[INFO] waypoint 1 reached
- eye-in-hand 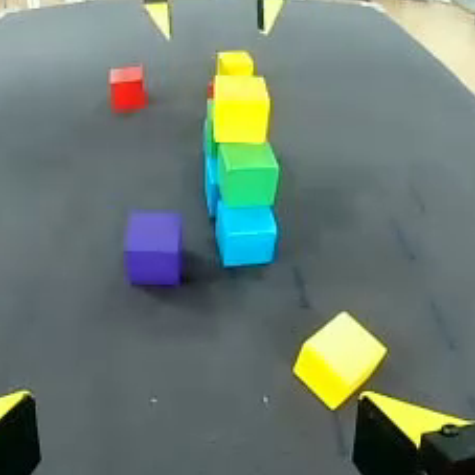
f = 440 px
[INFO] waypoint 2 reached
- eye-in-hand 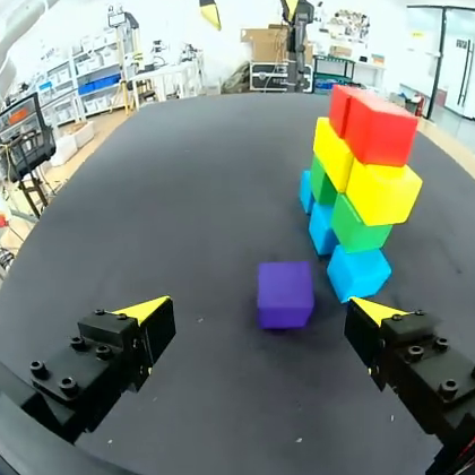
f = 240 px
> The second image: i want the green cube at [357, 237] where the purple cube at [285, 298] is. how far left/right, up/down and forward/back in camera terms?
1.7 inches left; 1.3 inches down; 0.5 inches back.
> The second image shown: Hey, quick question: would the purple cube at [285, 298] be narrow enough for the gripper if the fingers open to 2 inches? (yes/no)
Yes.
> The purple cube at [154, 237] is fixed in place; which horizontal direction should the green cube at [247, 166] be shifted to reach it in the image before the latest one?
Left.
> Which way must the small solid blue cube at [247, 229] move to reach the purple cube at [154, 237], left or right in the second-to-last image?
Left.
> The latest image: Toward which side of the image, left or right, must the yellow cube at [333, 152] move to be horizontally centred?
Left.
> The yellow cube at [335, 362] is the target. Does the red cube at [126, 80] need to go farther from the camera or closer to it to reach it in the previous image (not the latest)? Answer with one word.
Closer.
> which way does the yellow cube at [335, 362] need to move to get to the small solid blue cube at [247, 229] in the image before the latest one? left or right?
Left.
